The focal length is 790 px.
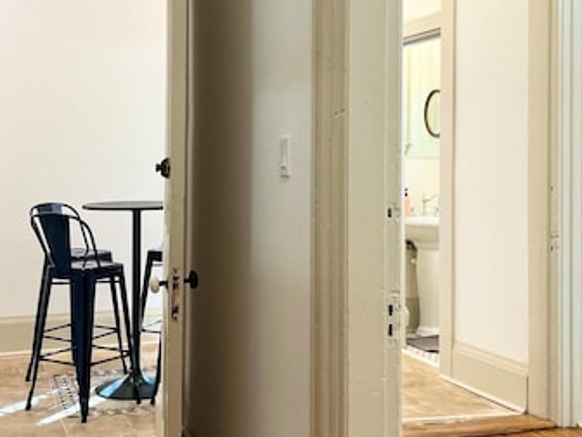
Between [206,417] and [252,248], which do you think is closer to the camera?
[252,248]

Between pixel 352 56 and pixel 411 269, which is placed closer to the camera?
pixel 352 56

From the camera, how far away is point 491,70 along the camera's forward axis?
4.10 metres

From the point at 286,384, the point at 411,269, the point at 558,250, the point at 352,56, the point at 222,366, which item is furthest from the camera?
the point at 411,269

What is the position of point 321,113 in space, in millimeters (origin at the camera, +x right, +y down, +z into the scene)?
(71, -248, 1853)

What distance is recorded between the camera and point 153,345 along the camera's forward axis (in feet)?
17.9

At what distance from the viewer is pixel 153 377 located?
4.56 metres

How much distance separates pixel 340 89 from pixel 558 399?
2435 mm

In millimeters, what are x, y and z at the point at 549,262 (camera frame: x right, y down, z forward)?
(1177, 196, 3695)

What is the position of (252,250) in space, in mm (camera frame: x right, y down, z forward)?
(-121, 96, 2410)

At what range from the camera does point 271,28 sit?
2210 millimetres

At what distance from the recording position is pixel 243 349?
253 centimetres

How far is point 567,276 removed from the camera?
144 inches

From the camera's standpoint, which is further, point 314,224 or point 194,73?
point 194,73

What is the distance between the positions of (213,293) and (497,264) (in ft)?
6.07

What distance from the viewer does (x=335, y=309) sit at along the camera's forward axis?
1846mm

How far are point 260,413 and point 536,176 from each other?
2015mm

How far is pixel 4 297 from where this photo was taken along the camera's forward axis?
5.09 meters

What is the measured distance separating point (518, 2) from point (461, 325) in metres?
1.72

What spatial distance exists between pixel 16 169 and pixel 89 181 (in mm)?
484

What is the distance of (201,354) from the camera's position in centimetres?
298

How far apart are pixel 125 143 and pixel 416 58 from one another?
8.75 ft

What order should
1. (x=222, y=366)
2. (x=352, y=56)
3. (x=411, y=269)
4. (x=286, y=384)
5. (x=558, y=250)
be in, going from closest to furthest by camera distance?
1. (x=352, y=56)
2. (x=286, y=384)
3. (x=222, y=366)
4. (x=558, y=250)
5. (x=411, y=269)
